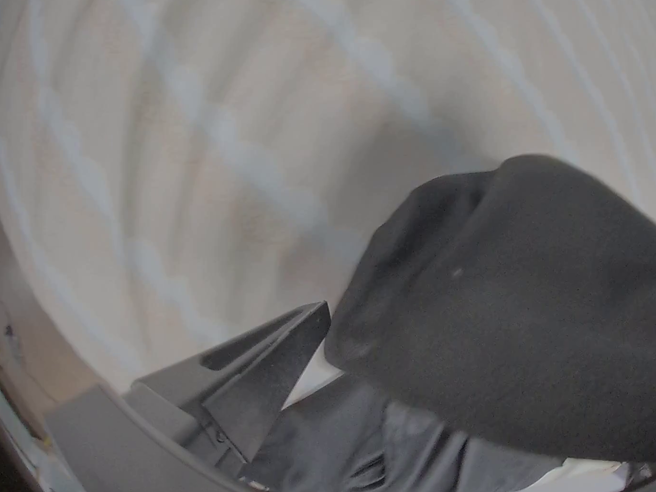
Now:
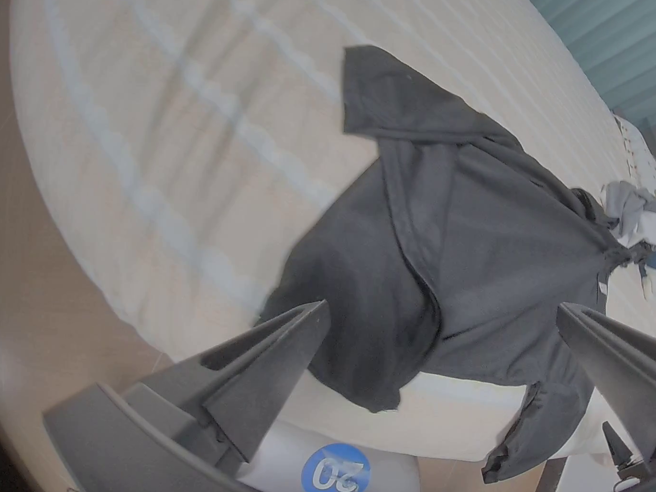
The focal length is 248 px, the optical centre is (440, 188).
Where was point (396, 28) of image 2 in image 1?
[491, 76]
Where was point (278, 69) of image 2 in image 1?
[264, 246]
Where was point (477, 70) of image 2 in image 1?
[600, 134]
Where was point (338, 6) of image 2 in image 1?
[380, 41]
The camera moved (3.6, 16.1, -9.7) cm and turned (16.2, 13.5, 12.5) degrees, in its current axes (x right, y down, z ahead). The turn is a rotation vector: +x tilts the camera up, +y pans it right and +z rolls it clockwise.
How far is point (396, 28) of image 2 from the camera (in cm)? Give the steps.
Match in image 1: (491, 76)
Lens distortion: too large to triangulate
Estimated depth ~ 26.2 cm
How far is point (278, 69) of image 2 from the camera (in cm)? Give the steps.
Match in image 1: (264, 246)
Lens distortion: too large to triangulate
Estimated depth ~ 16.0 cm
